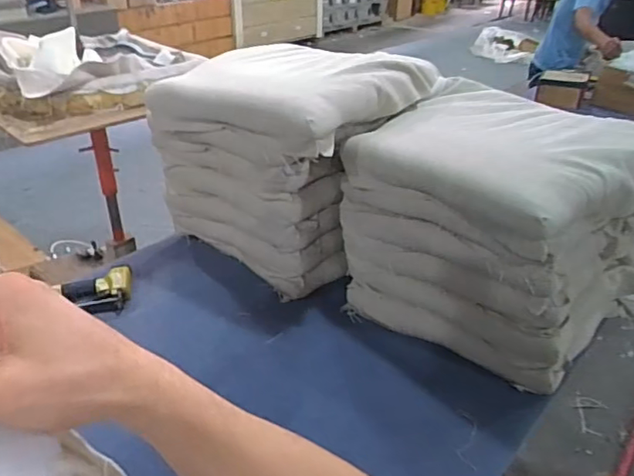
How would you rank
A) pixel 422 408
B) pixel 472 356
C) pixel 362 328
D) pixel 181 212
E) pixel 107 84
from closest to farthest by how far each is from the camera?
1. pixel 422 408
2. pixel 472 356
3. pixel 362 328
4. pixel 181 212
5. pixel 107 84

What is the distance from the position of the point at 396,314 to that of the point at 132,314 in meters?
0.574

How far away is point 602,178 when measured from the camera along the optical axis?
0.876m

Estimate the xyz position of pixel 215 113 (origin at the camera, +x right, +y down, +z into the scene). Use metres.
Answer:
(-0.199, -0.246, 1.094)

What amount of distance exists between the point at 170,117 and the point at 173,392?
3.206ft

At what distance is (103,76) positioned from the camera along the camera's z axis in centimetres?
155.4

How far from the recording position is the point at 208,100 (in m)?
1.083

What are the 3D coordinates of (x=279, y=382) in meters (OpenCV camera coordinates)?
(-0.072, 0.279, 1.074)

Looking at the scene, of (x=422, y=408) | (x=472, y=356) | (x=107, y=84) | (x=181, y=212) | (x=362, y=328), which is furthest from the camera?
(x=107, y=84)

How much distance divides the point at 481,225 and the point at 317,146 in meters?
0.329

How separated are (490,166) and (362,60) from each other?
16.68 inches

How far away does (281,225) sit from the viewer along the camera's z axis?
116.5 centimetres

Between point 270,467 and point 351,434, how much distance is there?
69.6 centimetres

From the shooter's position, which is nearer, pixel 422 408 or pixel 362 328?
pixel 422 408

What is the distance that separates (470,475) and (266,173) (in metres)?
0.653

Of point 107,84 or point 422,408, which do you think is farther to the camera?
point 107,84

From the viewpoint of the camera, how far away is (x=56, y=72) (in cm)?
147.6

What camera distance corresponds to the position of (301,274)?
121.1 cm

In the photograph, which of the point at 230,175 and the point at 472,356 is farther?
the point at 230,175

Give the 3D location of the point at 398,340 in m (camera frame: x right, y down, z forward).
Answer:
(0.169, 0.213, 1.156)

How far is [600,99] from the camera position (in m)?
2.550

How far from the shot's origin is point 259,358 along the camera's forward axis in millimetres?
1101

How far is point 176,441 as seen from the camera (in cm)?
32.8
